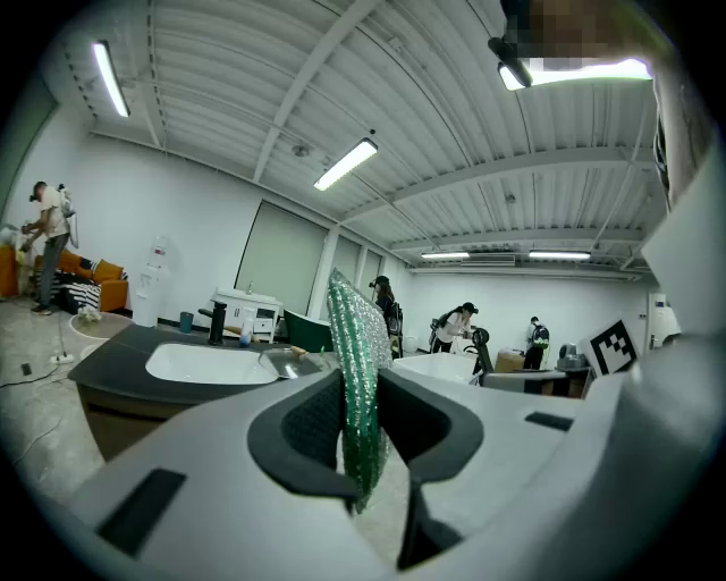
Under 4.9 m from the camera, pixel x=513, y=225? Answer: Yes.
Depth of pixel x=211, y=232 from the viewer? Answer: 2.26 m.
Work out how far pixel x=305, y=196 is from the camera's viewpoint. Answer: 3.08 m.
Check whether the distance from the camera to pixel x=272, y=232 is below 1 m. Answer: No.
